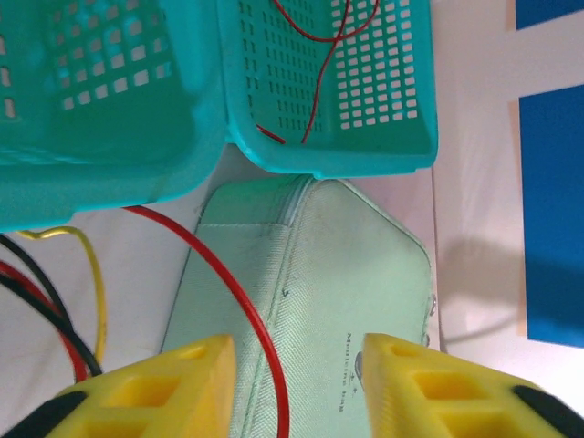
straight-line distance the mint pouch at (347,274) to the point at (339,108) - 20.2 cm
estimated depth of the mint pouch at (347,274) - 25.0 cm
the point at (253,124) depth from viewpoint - 16.1 cm
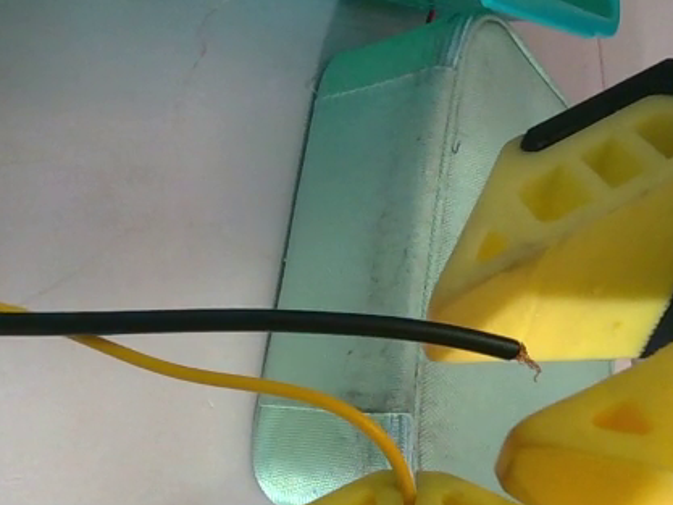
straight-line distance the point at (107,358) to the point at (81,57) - 11.4 cm
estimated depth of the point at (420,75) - 29.1 cm
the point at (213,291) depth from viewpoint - 28.5 cm
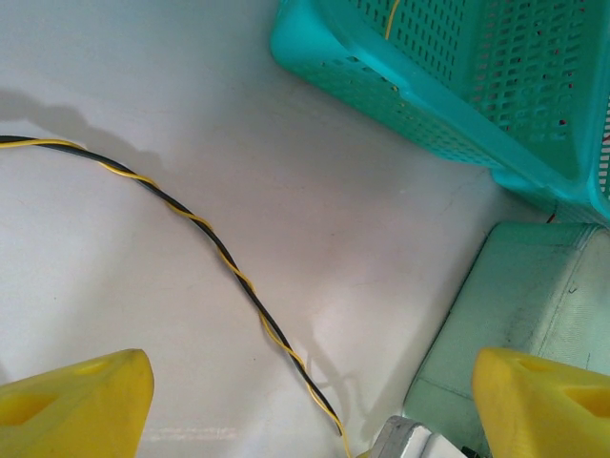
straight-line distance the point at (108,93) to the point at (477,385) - 20.5 cm
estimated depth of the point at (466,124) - 18.8 cm
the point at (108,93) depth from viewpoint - 19.0 cm
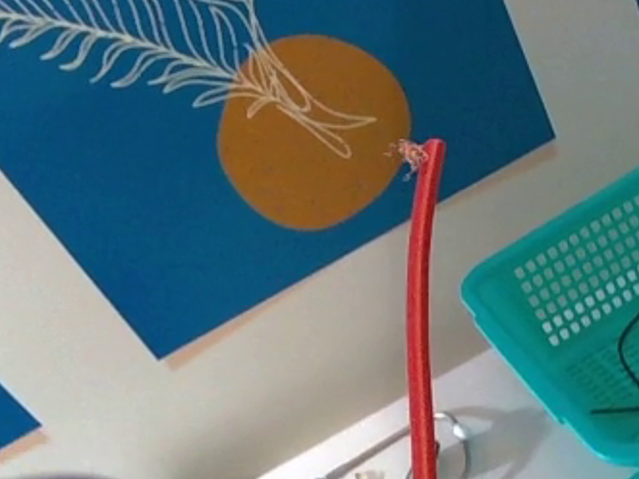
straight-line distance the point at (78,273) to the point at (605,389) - 44.4 cm
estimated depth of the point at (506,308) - 59.3 cm
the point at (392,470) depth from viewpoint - 61.5 cm
